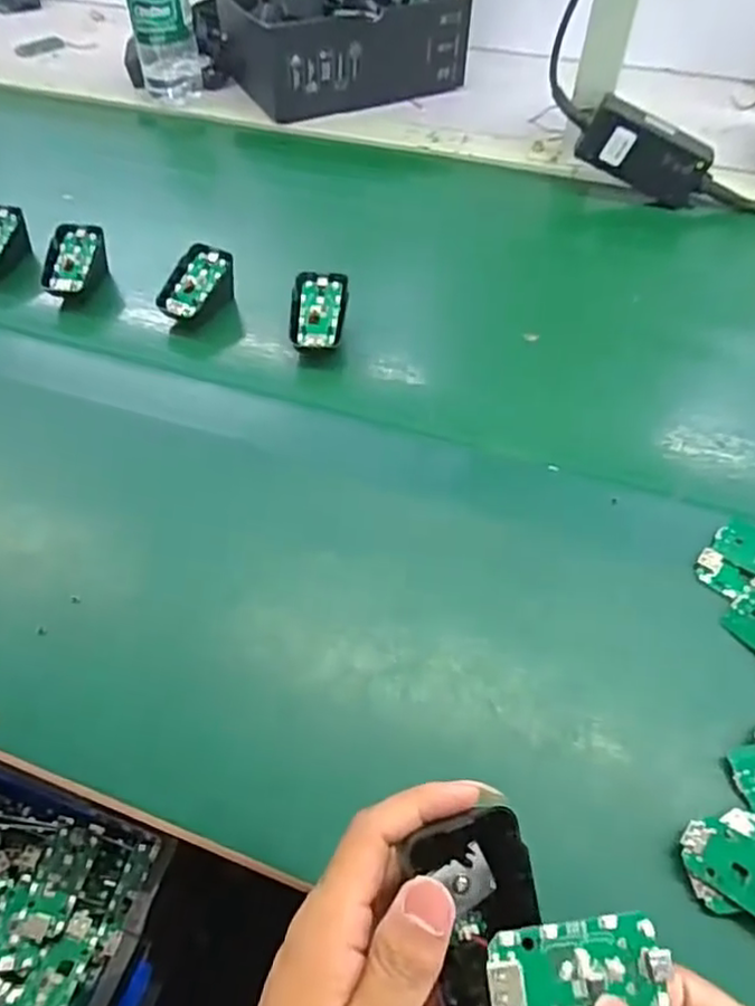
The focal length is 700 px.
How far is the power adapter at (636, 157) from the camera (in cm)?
64.9
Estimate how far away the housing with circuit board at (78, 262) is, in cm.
61.4
